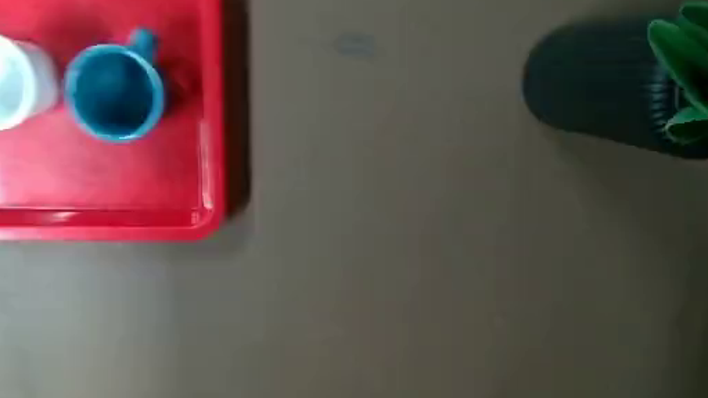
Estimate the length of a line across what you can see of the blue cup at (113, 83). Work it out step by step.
Actual size ≈ 7.5 cm
Edge pixels: (108, 44), (121, 141)
Apparent size = √((121 − 108)² + (141 − 44)²) = 98 px
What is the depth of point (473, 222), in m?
0.542
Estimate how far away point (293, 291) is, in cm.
55.9
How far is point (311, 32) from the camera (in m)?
0.482
